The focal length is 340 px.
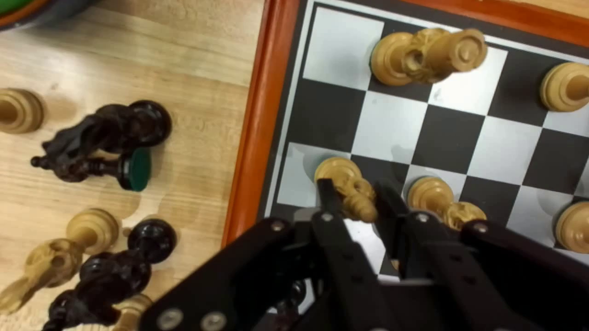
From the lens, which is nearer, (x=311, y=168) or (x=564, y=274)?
(x=564, y=274)

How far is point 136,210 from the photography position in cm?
23.5

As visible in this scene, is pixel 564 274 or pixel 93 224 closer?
pixel 564 274

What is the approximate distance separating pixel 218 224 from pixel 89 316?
0.324 feet

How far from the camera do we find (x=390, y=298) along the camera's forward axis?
86 millimetres

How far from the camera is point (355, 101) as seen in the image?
0.681 ft

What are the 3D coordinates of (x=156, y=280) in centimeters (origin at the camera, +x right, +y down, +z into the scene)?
(-10.3, 8.4, 24.9)

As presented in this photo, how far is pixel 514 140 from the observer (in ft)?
0.72

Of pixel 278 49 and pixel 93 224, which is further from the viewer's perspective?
pixel 93 224

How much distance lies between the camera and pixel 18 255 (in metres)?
0.24

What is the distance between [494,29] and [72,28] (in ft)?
0.84

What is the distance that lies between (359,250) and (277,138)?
122mm

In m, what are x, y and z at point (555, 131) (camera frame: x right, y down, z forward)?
(0.169, -0.023, 0.220)

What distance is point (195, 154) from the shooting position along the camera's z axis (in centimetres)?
22.8

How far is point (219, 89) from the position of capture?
8.63 inches

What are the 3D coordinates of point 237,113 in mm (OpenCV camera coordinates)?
(-38, -35, 224)

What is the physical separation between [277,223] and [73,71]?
180mm

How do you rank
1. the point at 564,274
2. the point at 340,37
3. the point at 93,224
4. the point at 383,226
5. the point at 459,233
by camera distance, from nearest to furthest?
1. the point at 564,274
2. the point at 459,233
3. the point at 383,226
4. the point at 340,37
5. the point at 93,224

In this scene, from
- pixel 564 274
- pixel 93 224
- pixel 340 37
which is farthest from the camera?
pixel 93 224

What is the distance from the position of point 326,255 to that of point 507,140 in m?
0.18

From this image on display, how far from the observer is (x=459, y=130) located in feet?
0.71

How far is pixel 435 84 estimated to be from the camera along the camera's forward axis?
0.683ft
